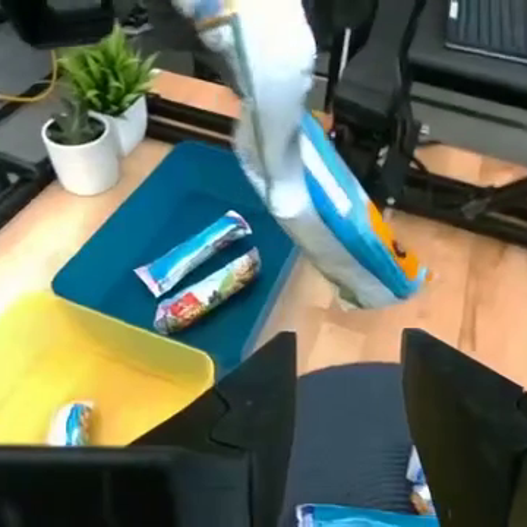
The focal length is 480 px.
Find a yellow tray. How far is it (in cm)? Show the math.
Location: (59, 356)
Edge pixels: (51, 294), (51, 417)
Span in pixels = 417 - 294 = 123 px
Real span ~ 10.7 cm
Depth = focal length * real span / span in pixels = 480 * 10.7 / 123 = 41.8 cm
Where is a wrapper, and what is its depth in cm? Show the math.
Location: (205, 294)
Edge pixels: (155, 325), (259, 265)
Span in pixels = sqrt((259 - 155)**2 + (325 - 265)**2) = 120 px
Real span ~ 12.3 cm
Depth = focal length * real span / span in pixels = 480 * 12.3 / 120 = 49.2 cm
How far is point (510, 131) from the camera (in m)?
2.412
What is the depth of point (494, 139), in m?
2.327
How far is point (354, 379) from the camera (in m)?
0.459
